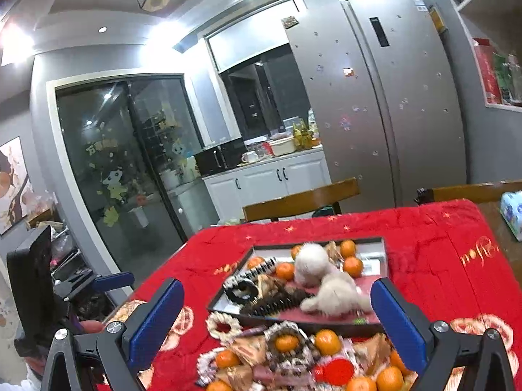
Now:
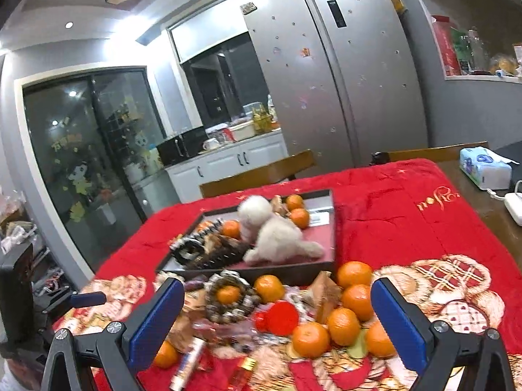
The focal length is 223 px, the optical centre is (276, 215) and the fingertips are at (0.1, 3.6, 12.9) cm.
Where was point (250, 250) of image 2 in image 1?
[306, 299]
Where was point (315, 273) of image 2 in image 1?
[370, 332]
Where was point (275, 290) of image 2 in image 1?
[333, 345]
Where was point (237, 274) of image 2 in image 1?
[296, 326]
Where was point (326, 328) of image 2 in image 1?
[374, 381]
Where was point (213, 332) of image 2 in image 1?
[273, 379]
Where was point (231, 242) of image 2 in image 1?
[287, 288]
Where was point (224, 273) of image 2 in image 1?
[284, 324]
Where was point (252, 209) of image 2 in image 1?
[310, 259]
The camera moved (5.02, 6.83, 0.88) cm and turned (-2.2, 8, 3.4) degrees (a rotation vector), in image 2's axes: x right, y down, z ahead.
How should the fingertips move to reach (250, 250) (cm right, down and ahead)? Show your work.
Match in image 1: (306, 299)
Lens distortion: too large to triangulate
Estimated depth ≈ 34.1 cm
Right of the camera ≈ -4.1 cm
Down from the camera ≈ 5.5 cm
Offset = (right, down, depth) - fingertips = (-4.1, 5.5, 34.1) - (0.1, 3.6, 12.9) = (-4.2, 1.9, 21.2) cm
Between the fingers? no
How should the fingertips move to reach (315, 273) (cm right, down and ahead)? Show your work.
Match in image 1: (370, 332)
Lens distortion: too large to triangulate
Estimated depth ≈ 26.8 cm
Right of the camera ≈ 4.8 cm
Down from the camera ≈ 7.3 cm
Offset = (right, down, depth) - fingertips = (4.8, 7.3, 26.8) - (0.1, 3.6, 12.9) = (4.7, 3.7, 13.9) cm
Between the fingers? no
